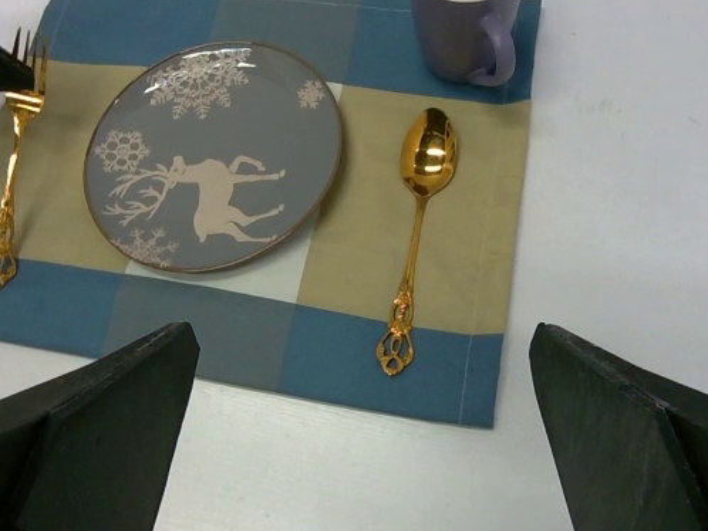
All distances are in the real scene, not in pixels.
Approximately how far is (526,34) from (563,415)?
425mm

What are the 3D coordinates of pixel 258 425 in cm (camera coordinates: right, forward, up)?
(-6.5, 38.3, -10.9)

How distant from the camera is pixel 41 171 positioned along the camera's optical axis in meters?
0.47

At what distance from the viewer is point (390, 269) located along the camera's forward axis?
40.8 centimetres

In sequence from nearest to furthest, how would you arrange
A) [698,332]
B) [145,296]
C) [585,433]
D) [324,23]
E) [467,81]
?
[585,433]
[698,332]
[145,296]
[467,81]
[324,23]

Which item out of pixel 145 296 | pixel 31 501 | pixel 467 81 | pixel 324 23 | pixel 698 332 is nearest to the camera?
pixel 31 501

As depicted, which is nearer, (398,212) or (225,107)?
(398,212)

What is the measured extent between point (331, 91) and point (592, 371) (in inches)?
15.20

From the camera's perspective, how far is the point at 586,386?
0.360 ft

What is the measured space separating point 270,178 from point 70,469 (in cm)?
36.8

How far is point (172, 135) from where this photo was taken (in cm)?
46.8

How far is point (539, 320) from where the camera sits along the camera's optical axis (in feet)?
1.26

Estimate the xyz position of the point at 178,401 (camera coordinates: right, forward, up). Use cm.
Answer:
(-4.3, 13.7, -3.3)

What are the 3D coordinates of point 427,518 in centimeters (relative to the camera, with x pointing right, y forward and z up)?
(4.6, 35.1, -15.8)

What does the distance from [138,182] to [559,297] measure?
33.7 centimetres

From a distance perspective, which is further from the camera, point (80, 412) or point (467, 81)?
point (467, 81)

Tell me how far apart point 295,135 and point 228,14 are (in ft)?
0.53

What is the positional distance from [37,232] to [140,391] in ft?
1.32

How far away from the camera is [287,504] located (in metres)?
0.36

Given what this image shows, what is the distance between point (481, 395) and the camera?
368mm

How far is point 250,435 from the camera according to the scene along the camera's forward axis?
0.38m

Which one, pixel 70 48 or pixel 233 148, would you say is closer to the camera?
pixel 233 148

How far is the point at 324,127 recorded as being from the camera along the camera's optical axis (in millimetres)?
444
